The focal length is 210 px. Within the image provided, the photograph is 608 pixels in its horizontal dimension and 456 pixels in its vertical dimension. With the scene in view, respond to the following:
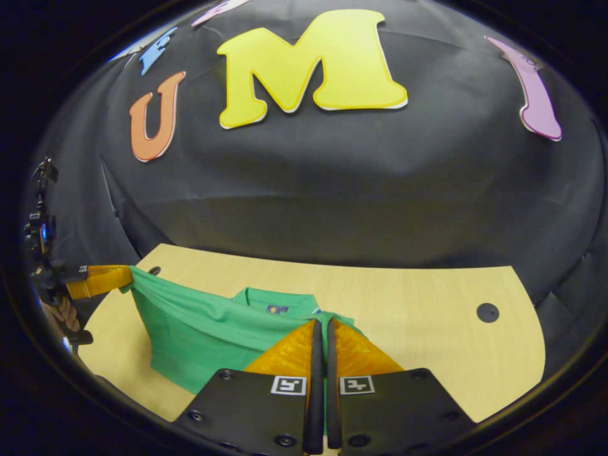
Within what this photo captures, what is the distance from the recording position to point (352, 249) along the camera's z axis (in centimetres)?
42.1

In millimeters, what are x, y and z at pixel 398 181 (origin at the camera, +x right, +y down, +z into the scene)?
(155, -89, 305)

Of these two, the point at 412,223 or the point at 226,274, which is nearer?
the point at 412,223

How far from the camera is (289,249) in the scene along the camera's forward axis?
473mm

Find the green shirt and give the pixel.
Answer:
(195, 335)

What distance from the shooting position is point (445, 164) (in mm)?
258

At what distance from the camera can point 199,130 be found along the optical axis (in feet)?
1.193

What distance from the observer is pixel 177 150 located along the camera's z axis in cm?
40.4

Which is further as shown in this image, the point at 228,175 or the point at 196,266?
the point at 196,266

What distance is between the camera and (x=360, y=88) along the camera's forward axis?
238mm

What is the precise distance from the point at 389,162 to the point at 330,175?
0.103 meters

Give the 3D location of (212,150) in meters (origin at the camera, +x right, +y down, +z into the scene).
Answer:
(-0.201, -0.190, 0.380)

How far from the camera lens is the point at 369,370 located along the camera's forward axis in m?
0.069

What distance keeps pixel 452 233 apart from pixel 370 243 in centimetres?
17.5

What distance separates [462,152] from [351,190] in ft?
0.698

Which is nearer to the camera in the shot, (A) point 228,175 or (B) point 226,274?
(A) point 228,175

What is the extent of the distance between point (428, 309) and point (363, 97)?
1.397ft

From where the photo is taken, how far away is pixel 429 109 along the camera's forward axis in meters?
0.218
